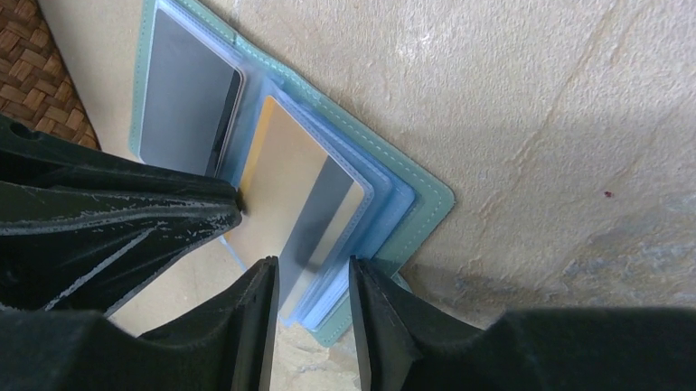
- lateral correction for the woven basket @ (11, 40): Left.
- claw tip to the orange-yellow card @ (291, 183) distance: 3.6 cm.
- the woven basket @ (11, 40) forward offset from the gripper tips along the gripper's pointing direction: 14.3 cm.
